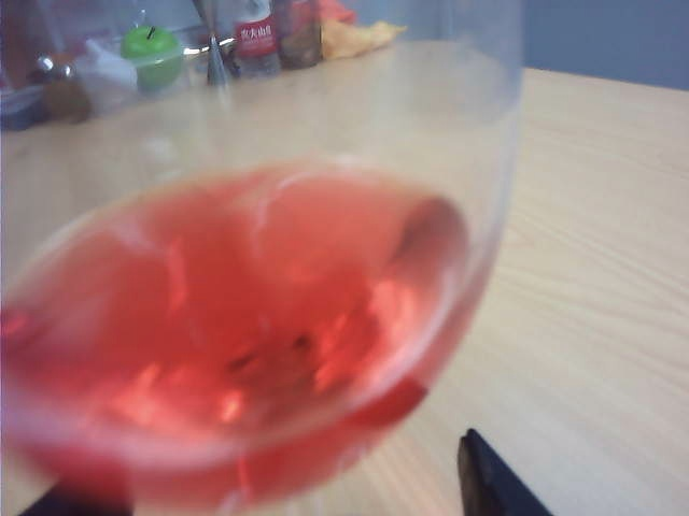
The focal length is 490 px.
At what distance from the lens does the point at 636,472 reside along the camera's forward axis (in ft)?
0.576

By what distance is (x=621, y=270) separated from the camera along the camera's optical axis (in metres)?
0.276

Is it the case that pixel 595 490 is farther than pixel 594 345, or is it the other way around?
pixel 594 345

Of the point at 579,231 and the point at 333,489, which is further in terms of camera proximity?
the point at 579,231

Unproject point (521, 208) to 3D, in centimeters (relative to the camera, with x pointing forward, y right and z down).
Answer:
(35.1, 12.2, -3.5)

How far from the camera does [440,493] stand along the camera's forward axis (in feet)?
0.585

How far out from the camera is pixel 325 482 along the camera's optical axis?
0.188m

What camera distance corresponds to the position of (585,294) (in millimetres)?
262

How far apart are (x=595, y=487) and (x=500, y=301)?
4.29 inches

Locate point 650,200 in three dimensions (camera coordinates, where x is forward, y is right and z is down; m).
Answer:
(0.337, 0.206, -0.038)

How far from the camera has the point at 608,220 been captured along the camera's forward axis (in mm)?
322

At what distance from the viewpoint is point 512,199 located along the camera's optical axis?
1.194 feet

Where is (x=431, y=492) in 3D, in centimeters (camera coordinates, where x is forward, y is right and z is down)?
(17.9, 2.9, 8.6)

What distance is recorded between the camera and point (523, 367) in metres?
0.225

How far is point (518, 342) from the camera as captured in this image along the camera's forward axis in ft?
0.782

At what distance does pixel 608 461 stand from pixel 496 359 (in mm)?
63

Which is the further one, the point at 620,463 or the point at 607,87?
the point at 607,87

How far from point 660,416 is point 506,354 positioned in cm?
6.4

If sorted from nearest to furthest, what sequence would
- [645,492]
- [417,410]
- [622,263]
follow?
[645,492] → [417,410] → [622,263]

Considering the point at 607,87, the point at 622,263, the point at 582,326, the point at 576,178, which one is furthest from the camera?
the point at 607,87

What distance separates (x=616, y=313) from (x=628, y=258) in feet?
0.177

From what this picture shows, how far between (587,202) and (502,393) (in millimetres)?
195

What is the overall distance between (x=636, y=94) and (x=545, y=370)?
44.9 cm
